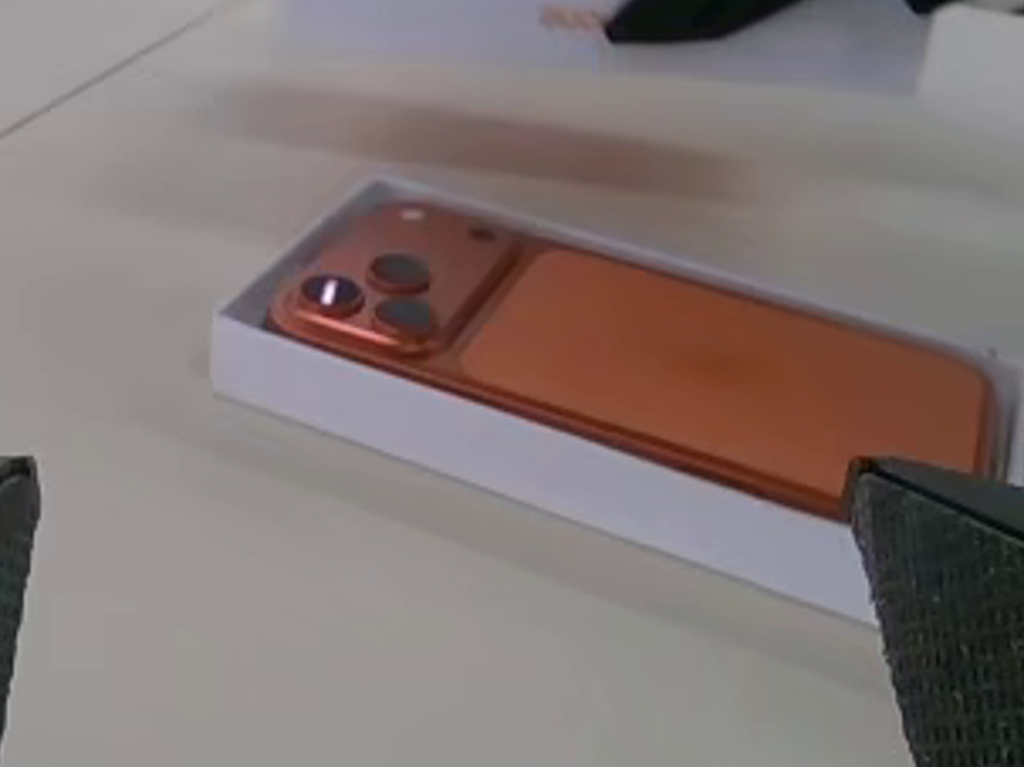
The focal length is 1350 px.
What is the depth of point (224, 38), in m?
0.519
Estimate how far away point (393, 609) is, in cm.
26.2
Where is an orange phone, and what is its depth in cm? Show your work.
Location: (731, 386)
Opposite edges: (297, 267), (996, 464)
Size in the image = sqrt((996 - 297)**2 + (464 - 267)**2) = 726 px
Actual size ~ 16.2 cm
Depth = focal length * actual size / size in the image = 1350 * 16.2 / 726 = 30.1 cm
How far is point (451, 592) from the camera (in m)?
0.267
